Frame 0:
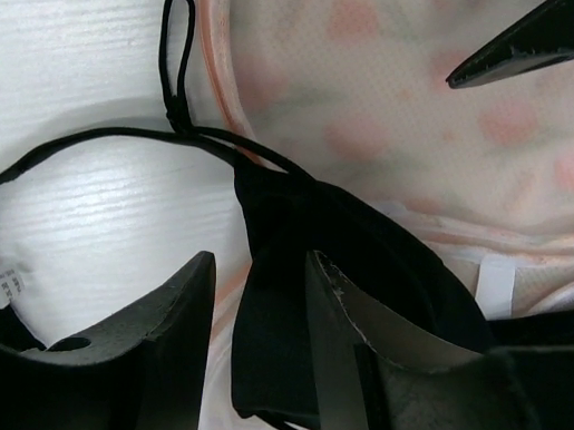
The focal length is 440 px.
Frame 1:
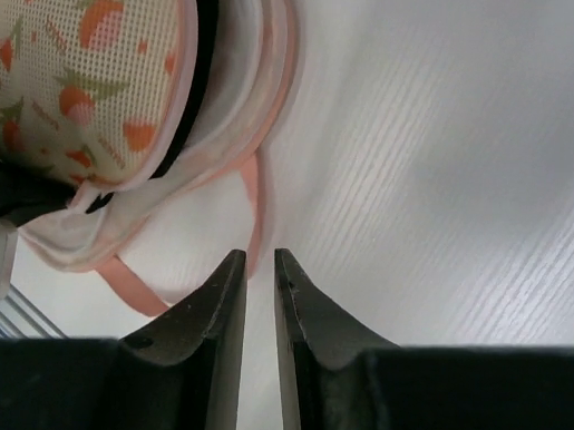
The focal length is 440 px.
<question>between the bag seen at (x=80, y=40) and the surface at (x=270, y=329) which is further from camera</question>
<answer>the surface at (x=270, y=329)</answer>
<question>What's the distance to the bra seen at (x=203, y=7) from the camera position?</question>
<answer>approx. 217 mm</answer>
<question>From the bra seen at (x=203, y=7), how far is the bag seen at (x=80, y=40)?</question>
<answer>approx. 67 mm</answer>
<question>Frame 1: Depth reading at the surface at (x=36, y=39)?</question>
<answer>approx. 233 mm</answer>
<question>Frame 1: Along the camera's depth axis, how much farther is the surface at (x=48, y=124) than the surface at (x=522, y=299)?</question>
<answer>approx. 40 mm</answer>
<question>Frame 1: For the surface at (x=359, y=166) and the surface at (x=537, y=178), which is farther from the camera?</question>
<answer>the surface at (x=359, y=166)</answer>
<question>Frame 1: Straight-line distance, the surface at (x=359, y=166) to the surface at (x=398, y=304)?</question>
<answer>approx. 79 mm</answer>
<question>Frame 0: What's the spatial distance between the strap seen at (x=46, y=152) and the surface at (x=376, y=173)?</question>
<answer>approx. 139 mm</answer>
